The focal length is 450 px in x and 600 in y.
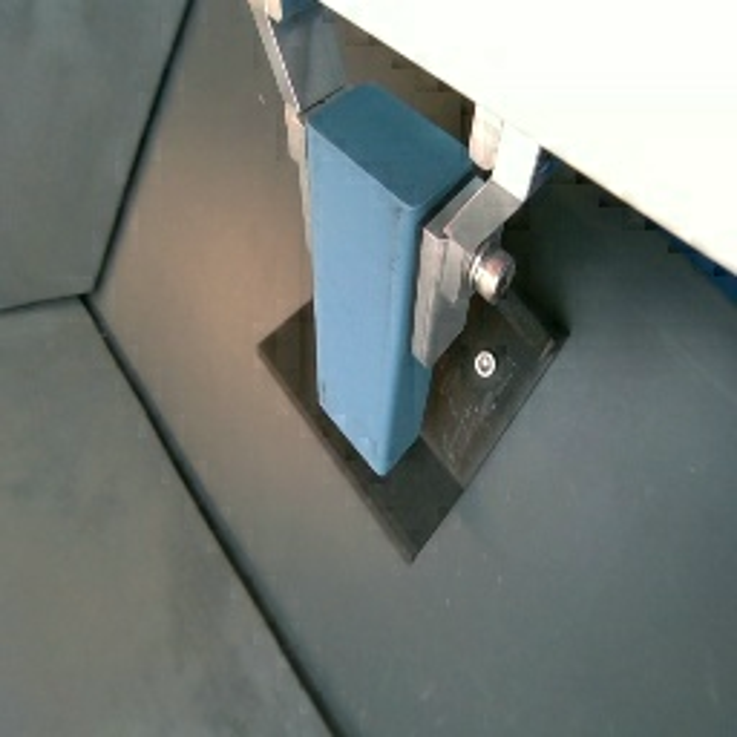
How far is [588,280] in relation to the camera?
204 mm

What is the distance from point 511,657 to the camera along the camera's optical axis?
0.753 ft

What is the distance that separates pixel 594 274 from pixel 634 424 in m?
0.05

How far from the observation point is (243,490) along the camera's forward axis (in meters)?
0.31

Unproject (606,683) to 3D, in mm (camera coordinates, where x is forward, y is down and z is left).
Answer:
(209, 111, -115)

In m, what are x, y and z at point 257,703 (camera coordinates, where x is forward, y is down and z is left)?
(0.279, 0.158, 0.064)

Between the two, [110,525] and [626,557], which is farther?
[110,525]

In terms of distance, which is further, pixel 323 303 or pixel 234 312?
pixel 234 312

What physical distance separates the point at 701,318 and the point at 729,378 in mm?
21

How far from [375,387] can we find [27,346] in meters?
0.35

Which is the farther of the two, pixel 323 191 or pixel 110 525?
pixel 110 525

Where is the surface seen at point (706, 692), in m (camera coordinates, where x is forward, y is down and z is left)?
(0.191, 0.104, -0.148)

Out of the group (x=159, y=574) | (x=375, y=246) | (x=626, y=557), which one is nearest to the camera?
(x=375, y=246)

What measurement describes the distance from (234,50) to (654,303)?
10.67 inches

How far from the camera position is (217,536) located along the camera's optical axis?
0.33 meters

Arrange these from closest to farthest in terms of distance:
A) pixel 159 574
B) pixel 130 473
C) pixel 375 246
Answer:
pixel 375 246 < pixel 159 574 < pixel 130 473

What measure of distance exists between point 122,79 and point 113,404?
181 mm

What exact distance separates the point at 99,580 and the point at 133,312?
0.15m

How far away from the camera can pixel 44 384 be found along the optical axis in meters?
0.35

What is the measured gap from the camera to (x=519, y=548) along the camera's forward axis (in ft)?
0.74

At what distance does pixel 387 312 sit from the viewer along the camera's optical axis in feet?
0.44

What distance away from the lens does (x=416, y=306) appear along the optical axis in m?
0.13

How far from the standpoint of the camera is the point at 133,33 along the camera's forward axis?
0.31 m
